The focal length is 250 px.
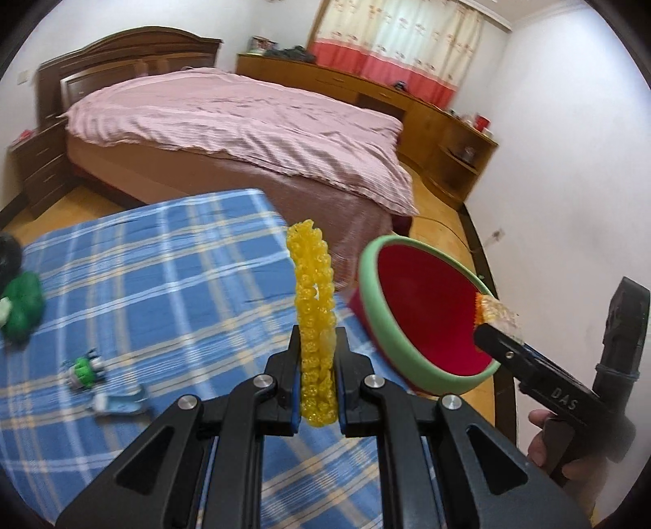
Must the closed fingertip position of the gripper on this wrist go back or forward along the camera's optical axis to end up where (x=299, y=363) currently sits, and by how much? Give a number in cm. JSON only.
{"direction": "back", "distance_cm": 3.8}

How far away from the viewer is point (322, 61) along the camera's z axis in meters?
2.260

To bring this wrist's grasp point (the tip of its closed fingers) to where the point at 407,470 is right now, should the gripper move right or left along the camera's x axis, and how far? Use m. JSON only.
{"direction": "right", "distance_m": 0.020}

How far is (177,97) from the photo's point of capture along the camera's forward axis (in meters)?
1.040

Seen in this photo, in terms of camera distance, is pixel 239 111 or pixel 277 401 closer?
pixel 277 401

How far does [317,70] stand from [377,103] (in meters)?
0.809

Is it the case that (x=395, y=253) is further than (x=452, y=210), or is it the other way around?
(x=452, y=210)

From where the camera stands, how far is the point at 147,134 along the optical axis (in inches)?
26.91

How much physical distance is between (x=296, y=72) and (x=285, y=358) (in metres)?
3.259

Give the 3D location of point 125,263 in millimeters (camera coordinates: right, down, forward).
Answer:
(-234, -7, 231)

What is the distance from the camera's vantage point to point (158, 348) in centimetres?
18.6

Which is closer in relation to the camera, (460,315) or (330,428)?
(330,428)

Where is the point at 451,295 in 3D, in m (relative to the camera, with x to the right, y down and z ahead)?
(0.227, 0.046, 0.396)

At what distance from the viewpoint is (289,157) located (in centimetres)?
69.9

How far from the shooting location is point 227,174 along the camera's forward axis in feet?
2.311

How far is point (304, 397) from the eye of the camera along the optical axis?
0.294 ft

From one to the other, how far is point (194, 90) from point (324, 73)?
5.737 feet

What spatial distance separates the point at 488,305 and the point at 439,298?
25.7 cm

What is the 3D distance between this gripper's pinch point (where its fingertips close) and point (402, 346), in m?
0.130

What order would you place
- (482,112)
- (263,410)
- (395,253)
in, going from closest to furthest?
(263,410) → (395,253) → (482,112)

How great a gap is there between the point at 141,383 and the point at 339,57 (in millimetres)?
3345

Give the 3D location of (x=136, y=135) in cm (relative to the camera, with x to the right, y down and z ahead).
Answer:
(-74.2, -53.5, 68.2)

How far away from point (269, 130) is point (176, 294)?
74.5cm

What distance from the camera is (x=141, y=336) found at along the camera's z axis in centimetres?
18.7

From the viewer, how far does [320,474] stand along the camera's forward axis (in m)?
0.152

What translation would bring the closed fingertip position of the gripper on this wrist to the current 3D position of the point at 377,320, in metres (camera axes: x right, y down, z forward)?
(0.055, 0.017, 0.112)

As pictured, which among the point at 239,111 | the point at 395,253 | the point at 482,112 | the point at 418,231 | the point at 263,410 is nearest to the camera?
the point at 263,410
